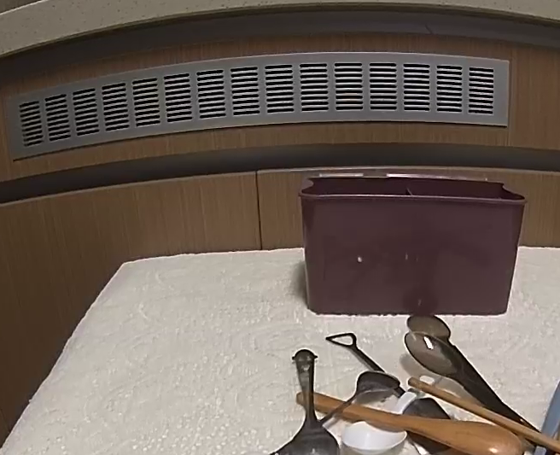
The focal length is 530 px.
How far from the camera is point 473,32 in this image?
540 mm

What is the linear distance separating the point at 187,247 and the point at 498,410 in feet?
1.392

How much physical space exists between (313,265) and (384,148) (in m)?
0.220

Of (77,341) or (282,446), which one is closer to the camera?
(282,446)

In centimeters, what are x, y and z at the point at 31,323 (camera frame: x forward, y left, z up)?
(66.3, 34.7, -11.6)

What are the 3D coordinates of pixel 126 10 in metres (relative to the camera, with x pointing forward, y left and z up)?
(0.525, 0.165, 0.244)

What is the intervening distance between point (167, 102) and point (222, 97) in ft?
0.203

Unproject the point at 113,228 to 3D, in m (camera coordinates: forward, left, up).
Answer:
(0.622, 0.202, 0.005)

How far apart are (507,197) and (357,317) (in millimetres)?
171

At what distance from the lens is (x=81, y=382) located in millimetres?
359

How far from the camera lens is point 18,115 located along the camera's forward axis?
58.4cm

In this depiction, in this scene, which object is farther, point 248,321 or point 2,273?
point 2,273

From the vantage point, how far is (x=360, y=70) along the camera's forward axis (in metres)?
0.559

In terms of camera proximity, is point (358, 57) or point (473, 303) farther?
point (358, 57)

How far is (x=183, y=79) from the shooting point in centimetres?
57.0

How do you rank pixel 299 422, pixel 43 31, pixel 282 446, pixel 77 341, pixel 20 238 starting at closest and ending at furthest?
pixel 282 446 → pixel 299 422 → pixel 77 341 → pixel 43 31 → pixel 20 238

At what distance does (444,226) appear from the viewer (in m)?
0.407

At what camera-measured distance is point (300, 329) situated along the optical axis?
420 mm

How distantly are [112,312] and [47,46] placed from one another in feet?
1.100

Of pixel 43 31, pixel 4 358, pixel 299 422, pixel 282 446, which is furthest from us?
pixel 4 358

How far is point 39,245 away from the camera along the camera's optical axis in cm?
63.0

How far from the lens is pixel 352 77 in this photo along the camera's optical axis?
0.562 metres

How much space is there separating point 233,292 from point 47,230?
287 millimetres
